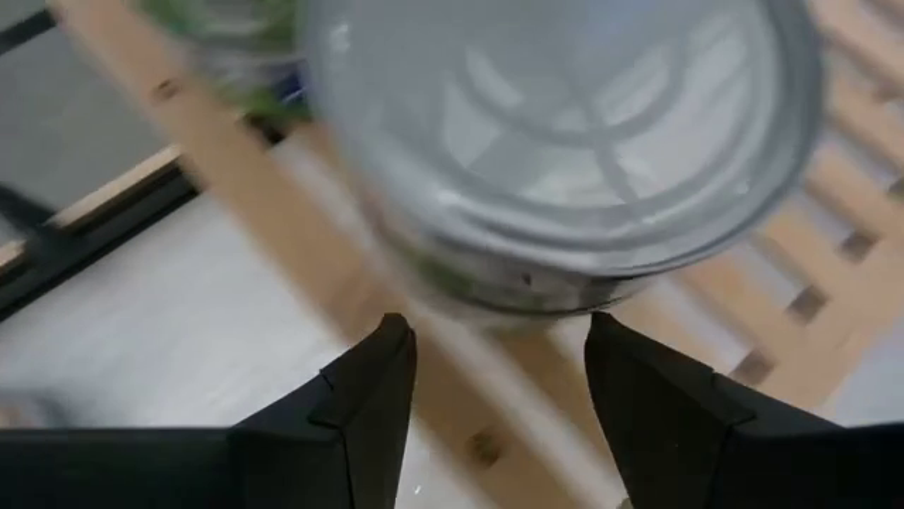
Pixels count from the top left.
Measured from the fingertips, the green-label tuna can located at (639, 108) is 5.9cm away.
